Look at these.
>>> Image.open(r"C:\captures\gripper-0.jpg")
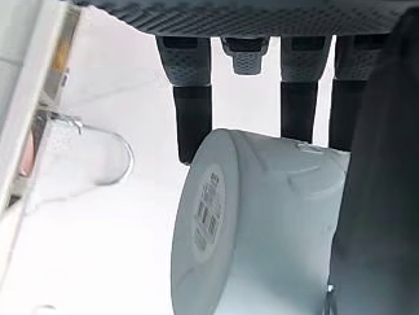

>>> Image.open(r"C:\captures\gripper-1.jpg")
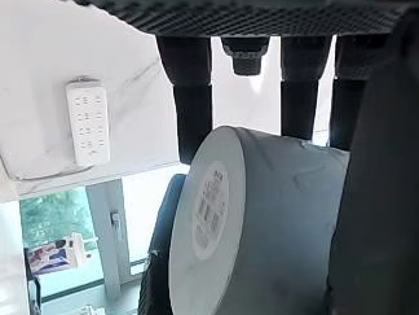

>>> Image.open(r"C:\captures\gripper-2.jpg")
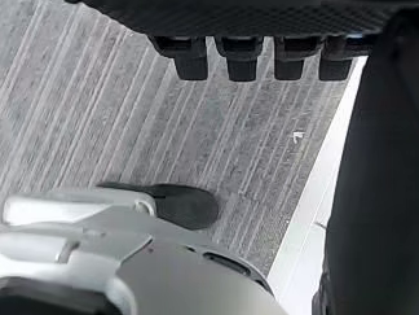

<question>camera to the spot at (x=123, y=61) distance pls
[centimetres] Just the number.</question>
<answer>60.1</answer>
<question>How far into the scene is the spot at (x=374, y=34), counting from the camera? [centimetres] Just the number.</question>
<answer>7.7</answer>
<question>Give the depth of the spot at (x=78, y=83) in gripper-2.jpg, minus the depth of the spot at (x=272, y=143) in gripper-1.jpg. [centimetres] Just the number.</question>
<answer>50.6</answer>
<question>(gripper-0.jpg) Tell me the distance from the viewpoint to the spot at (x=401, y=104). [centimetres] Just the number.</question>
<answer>5.0</answer>
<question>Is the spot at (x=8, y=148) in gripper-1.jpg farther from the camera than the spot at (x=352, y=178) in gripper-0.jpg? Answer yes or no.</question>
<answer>yes</answer>
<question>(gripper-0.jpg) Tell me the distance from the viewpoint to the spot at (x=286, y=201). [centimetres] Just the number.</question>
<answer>9.1</answer>
